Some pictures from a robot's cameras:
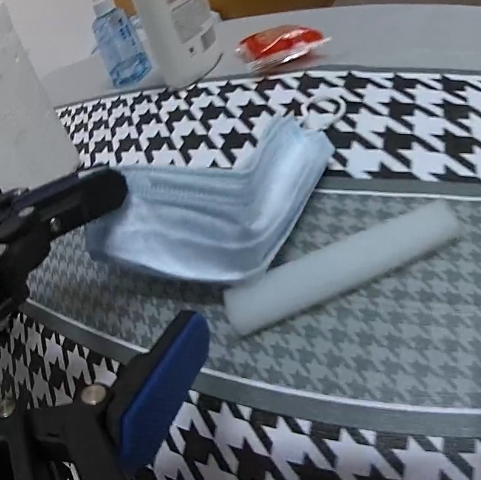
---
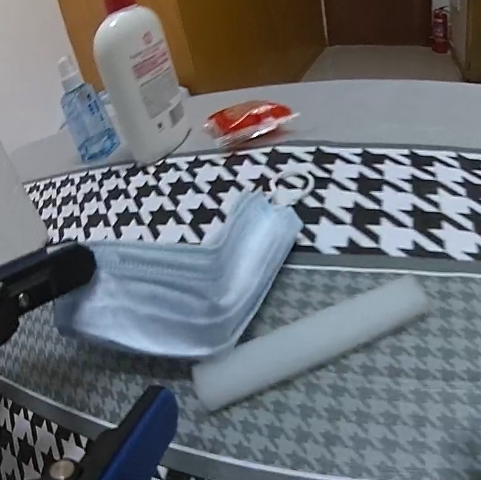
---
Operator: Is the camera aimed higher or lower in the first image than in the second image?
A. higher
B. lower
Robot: B. lower
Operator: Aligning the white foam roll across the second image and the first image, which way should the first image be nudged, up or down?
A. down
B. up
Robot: A. down
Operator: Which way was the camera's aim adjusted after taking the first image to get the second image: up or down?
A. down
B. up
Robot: B. up
